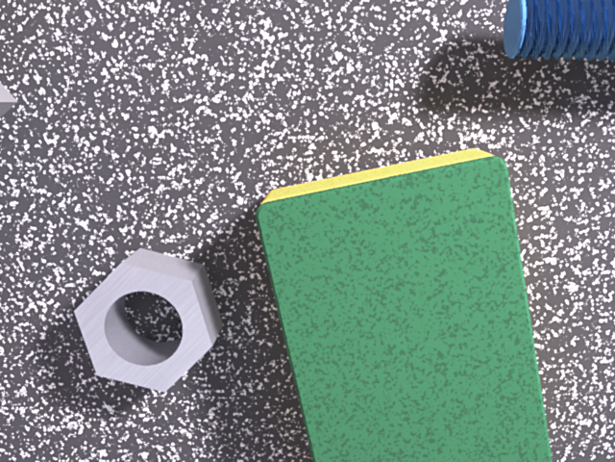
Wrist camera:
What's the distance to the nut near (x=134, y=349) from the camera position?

About 22.0 cm

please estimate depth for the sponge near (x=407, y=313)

About 19.2 cm

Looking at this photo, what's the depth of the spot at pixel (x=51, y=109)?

About 21.7 cm

